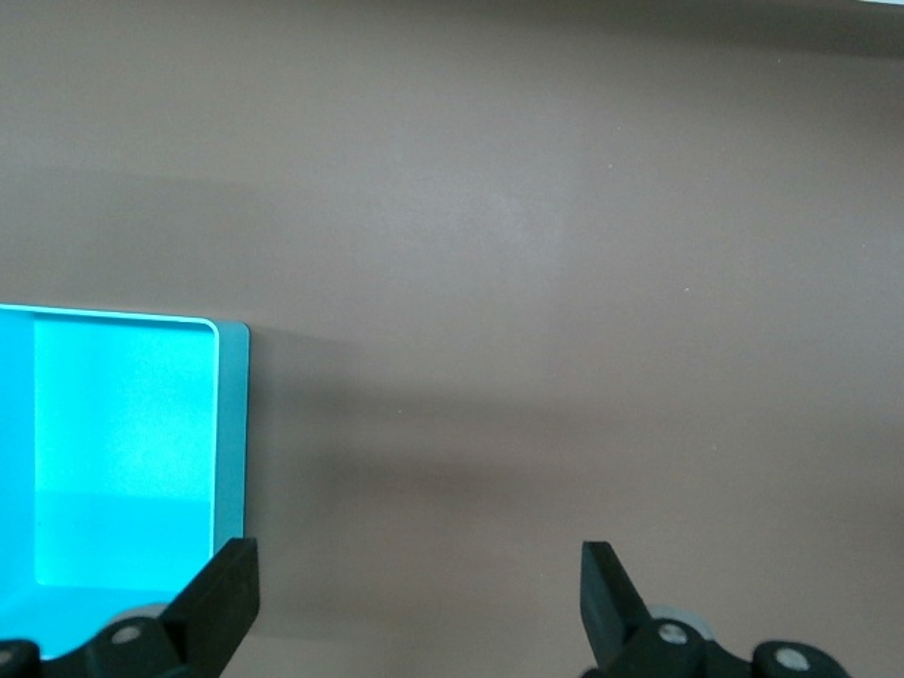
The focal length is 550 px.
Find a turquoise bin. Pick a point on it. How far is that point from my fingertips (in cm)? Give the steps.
Where the fingertips would meet: pixel (422, 552), depth ≈ 16.4 cm
Turquoise bin: pixel (123, 406), depth ≈ 57.4 cm
Ahead = object depth − fingertip depth = 57.4 − 16.4 = 41.0 cm
Right of the fingertips ≈ -34.1 cm
Down from the fingertips ≈ 0.2 cm
Total distance = √(ahead² + right² + down²) = √(41.0² + (-34.1)² + 0.2²) = 53.3 cm
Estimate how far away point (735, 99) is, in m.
0.551
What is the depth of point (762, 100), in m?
0.551
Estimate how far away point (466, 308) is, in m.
0.570
